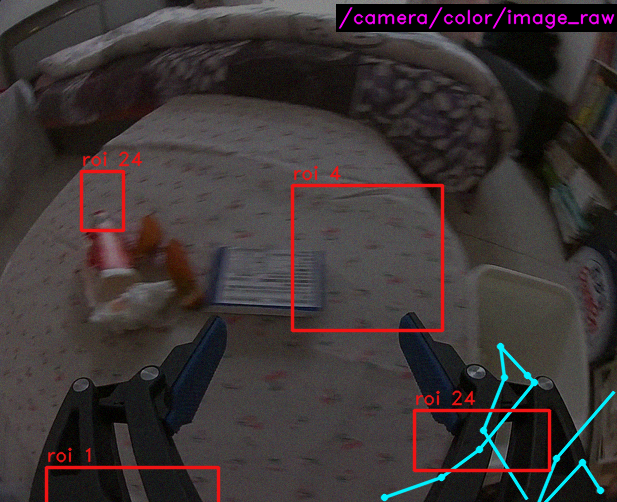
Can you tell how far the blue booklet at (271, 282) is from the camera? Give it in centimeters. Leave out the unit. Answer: 21.4
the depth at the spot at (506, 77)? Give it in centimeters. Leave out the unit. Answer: 82.5
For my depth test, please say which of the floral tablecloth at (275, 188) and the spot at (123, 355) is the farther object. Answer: floral tablecloth at (275, 188)
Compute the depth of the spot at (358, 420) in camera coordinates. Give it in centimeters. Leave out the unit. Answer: 17.0
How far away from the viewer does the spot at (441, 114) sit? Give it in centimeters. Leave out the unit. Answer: 37.2
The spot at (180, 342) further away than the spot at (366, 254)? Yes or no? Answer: No
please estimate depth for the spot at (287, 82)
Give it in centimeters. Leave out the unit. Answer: 41.4
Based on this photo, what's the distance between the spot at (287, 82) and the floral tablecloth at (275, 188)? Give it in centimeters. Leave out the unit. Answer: 26.2
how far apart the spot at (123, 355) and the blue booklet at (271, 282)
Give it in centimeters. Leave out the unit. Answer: 15.6
